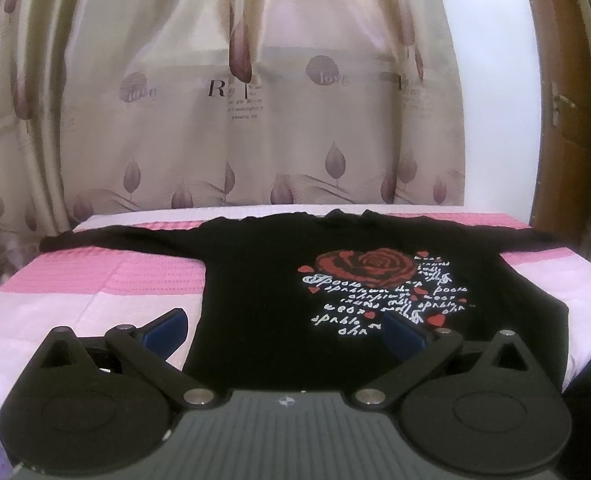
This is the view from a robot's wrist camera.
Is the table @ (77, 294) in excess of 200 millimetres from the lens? yep
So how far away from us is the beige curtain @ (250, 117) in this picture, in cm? 62 centimetres
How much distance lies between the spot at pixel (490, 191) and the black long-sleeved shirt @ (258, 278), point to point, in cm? 77 centimetres
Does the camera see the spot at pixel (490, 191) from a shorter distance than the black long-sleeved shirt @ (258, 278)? nope
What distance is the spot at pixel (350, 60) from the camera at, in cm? 58 centimetres
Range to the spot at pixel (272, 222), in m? 0.55 metres
